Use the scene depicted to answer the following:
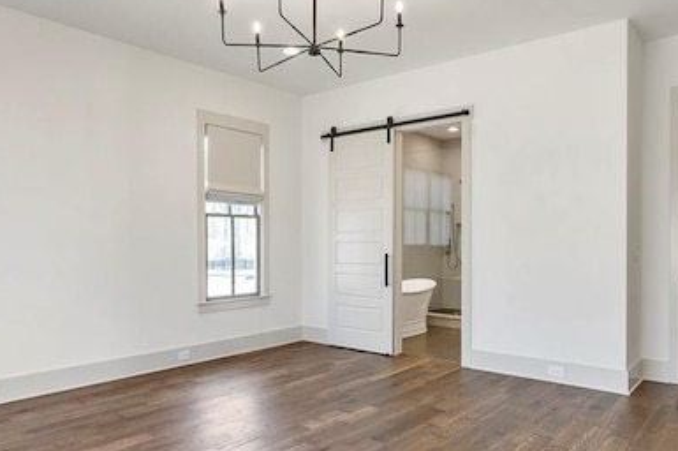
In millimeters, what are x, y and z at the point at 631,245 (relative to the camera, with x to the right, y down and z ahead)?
(2534, 181, 4710)

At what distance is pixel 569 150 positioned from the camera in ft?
16.0

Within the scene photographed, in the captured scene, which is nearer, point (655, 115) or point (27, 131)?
point (27, 131)

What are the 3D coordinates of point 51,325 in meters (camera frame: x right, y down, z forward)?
(-2.45, 0.85, 4.40)

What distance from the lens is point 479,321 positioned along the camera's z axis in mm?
5386

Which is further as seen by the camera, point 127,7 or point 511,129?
point 511,129

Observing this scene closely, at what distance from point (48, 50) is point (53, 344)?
2.50 metres

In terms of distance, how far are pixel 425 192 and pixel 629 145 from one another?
445 cm

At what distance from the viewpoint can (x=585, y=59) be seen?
4.80 metres

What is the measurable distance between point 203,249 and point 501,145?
3.23 metres

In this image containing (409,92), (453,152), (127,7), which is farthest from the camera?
(453,152)

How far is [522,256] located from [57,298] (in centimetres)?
423

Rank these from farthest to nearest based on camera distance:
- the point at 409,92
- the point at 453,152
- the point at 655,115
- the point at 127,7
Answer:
the point at 453,152, the point at 409,92, the point at 655,115, the point at 127,7

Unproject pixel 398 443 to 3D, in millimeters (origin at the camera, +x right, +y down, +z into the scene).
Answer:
(380, 1399, 3389)

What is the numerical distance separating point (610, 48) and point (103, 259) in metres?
4.84

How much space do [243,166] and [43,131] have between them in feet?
7.26

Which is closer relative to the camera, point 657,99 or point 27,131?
point 27,131

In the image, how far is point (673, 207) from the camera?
16.1 ft

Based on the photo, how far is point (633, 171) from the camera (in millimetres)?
4766

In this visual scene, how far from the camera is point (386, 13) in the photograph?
4.42 metres

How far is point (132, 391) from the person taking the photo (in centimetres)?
445

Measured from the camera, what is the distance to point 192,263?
5544 millimetres

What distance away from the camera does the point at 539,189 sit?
16.6 feet
